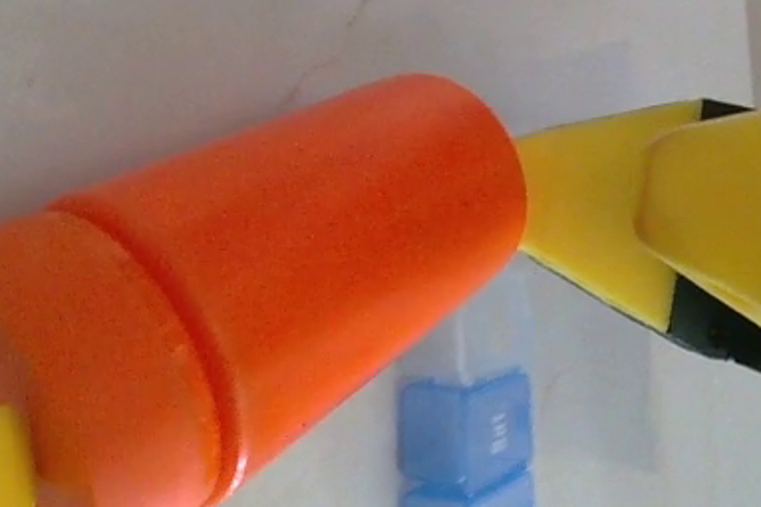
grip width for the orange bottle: 5 centimetres
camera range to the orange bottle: 11 centimetres
